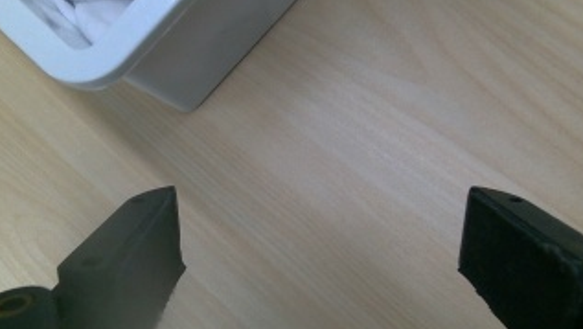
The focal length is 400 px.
farther of pixel 17,307 and pixel 181,294	pixel 181,294
pixel 370,193 depth from viewpoint	0.174 meters
estimated depth of pixel 422,271	0.168 meters
distance from camera to pixel 385,291	0.169 meters
pixel 370,193 to pixel 122,265 straight line	0.124 meters
distance from camera to pixel 54,37	0.106 meters
Euclidean distance pixel 422,271 to pixel 181,294	0.106 meters
pixel 54,37 → pixel 385,291 length	0.149 meters
